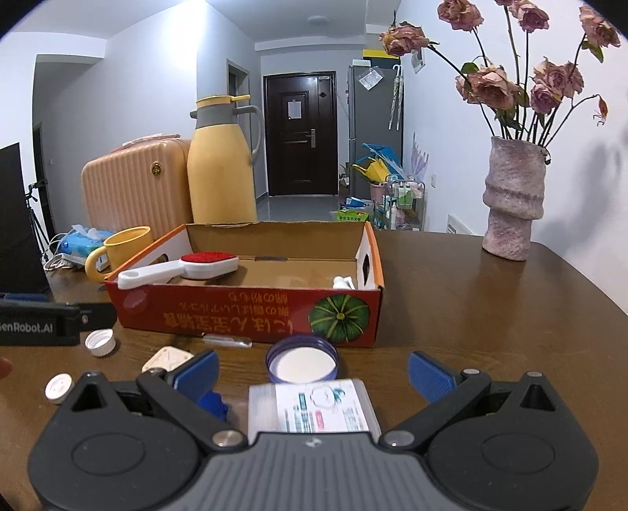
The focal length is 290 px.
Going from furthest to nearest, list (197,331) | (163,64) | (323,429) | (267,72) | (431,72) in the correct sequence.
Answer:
(267,72)
(163,64)
(431,72)
(197,331)
(323,429)

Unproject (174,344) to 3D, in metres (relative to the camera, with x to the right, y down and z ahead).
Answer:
(-0.161, 0.069, 0.304)

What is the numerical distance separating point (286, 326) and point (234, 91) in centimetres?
418.2

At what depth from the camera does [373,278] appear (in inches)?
12.00

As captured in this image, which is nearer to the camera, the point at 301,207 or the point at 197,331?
the point at 197,331

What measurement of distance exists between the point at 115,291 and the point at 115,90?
3469 millimetres

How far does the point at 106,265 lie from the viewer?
0.477 metres

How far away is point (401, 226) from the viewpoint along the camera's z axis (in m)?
2.073

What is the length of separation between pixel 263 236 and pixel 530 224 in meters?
0.528

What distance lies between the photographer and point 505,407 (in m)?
0.060

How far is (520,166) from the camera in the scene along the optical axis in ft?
1.330

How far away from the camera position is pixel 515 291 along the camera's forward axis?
389mm

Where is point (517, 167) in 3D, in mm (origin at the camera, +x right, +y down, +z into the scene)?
(371, -213, 411)

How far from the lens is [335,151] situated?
4.248 meters

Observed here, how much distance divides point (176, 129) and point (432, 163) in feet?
7.783

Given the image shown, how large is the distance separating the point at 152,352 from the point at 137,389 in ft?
0.838

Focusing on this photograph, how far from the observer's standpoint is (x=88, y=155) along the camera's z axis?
2.515 metres

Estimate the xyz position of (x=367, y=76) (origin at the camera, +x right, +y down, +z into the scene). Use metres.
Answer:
(0.538, -2.102, 2.390)

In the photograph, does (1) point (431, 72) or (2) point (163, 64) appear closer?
(1) point (431, 72)

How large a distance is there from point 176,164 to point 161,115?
2629 millimetres

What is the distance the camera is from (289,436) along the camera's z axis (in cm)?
5.6

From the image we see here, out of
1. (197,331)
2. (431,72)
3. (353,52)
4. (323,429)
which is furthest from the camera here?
(353,52)

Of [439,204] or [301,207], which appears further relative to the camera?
[301,207]
